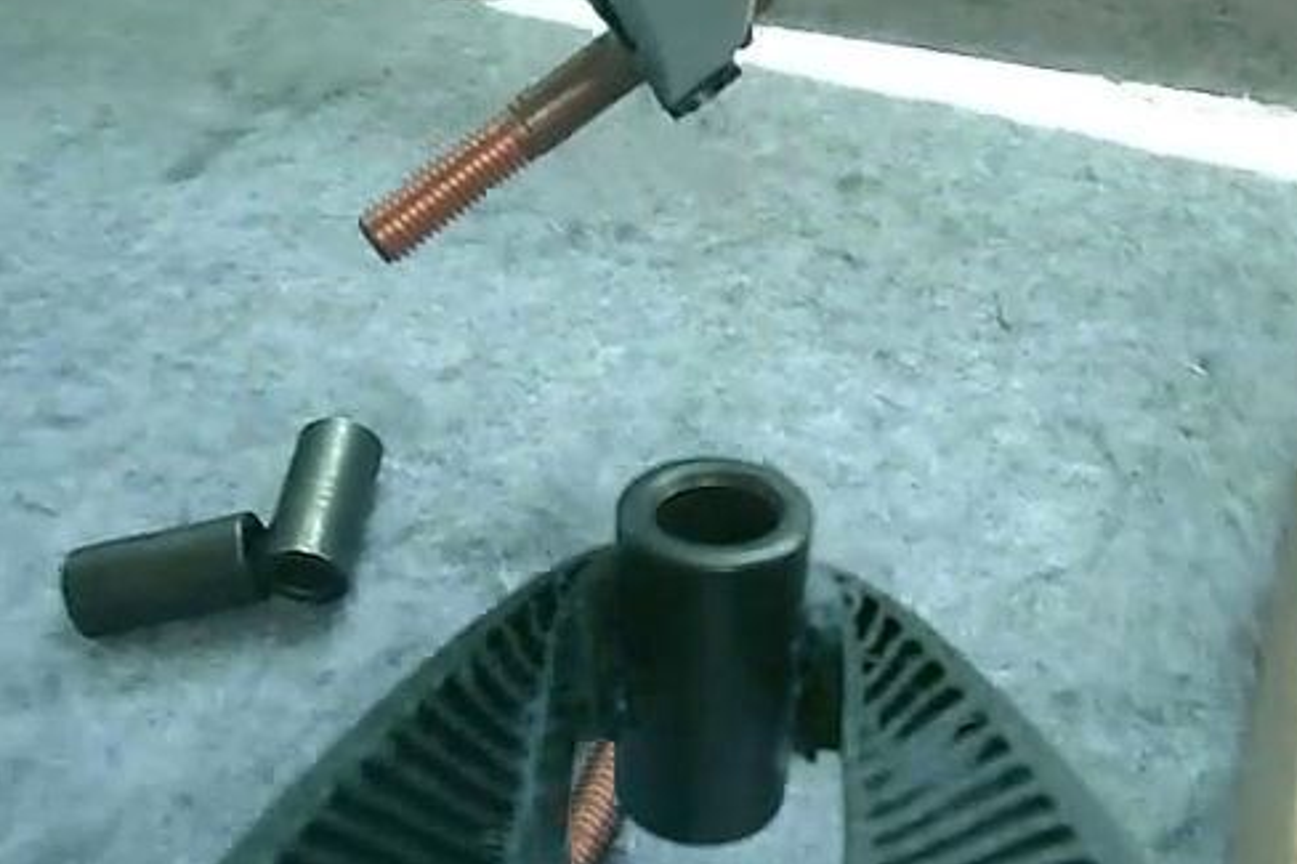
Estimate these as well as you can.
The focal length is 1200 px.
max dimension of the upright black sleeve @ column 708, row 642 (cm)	4.0
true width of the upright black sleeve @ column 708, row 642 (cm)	1.8
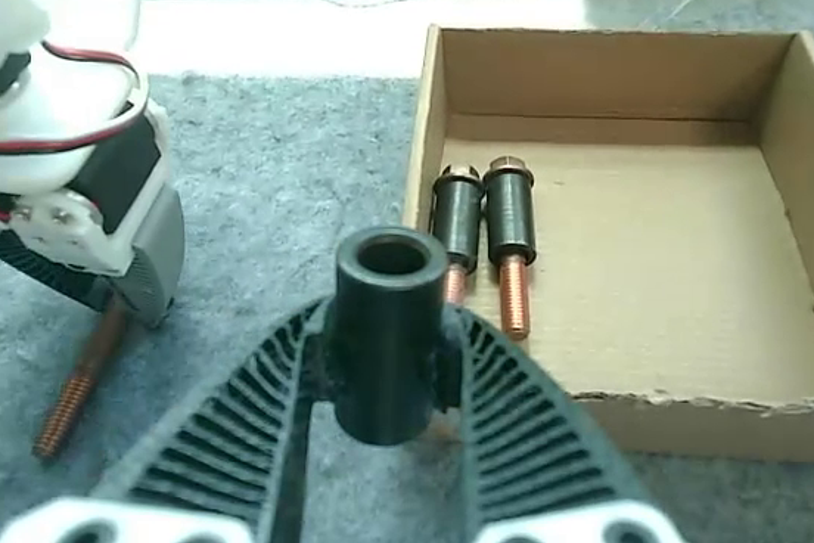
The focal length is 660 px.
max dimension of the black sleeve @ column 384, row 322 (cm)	3.7
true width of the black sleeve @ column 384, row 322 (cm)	1.9
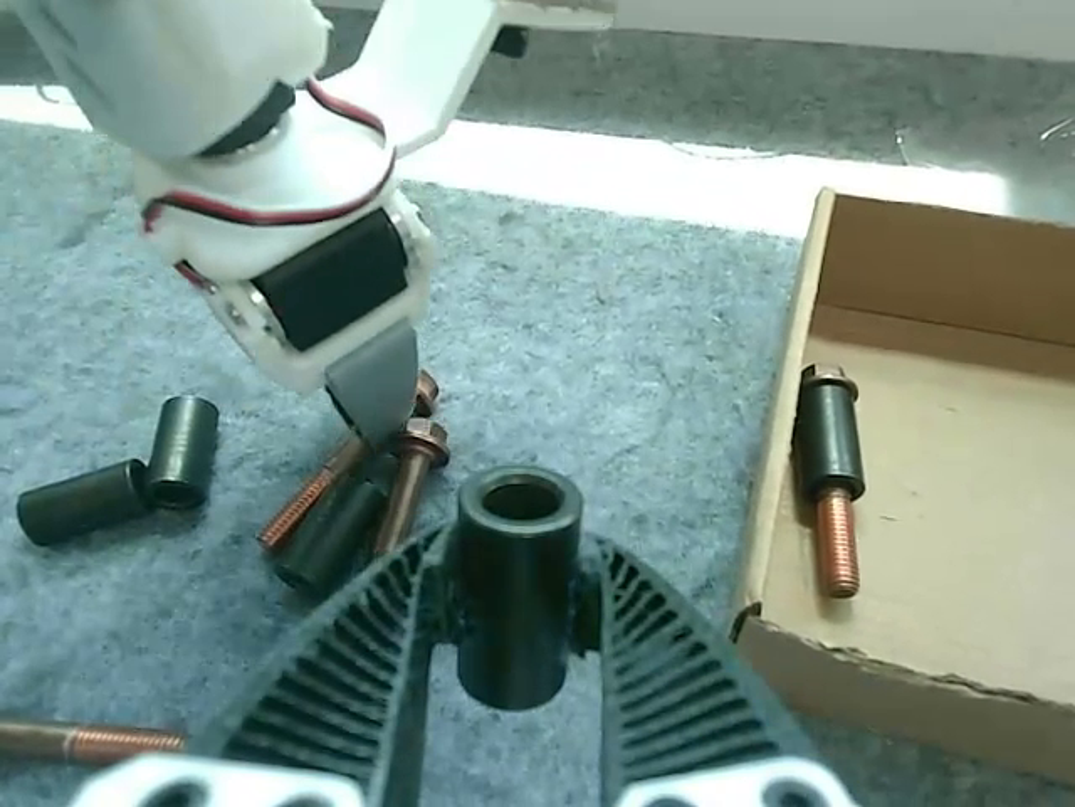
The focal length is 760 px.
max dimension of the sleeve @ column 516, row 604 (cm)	3.9
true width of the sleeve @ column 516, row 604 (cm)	1.8
